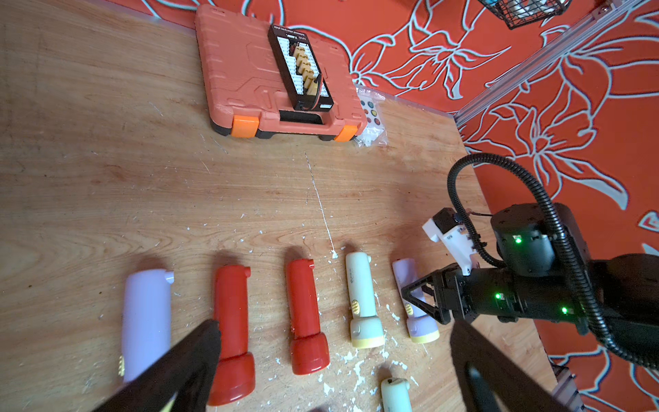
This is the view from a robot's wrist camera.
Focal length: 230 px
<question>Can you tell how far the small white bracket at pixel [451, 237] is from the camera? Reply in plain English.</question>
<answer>About 13.0 inches.</answer>
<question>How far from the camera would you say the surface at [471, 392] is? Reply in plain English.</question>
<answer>Somewhere near 3.2 inches.</answer>
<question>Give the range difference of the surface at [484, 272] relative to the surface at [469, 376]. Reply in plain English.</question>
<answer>Roughly 8.7 inches farther from the camera.</answer>
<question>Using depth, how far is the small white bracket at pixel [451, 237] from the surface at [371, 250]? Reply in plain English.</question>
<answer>roughly 5.2 inches</answer>
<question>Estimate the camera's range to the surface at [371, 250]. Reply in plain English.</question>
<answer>Depth: 16.2 inches.</answer>
